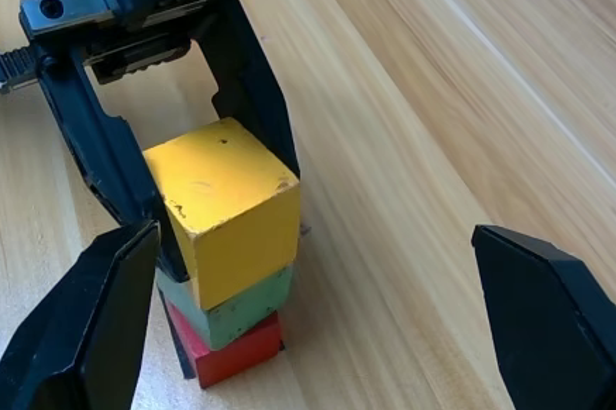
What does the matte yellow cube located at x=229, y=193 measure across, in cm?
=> Roughly 4.3 centimeters.
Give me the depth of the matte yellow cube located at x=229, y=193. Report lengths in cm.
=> Close to 17.7 centimeters.
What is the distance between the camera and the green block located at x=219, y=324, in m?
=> Roughly 0.211 meters.
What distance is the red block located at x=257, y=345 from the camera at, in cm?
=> Looks like 24.5 centimeters.
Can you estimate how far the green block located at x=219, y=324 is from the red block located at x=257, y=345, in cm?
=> roughly 4.0 centimeters
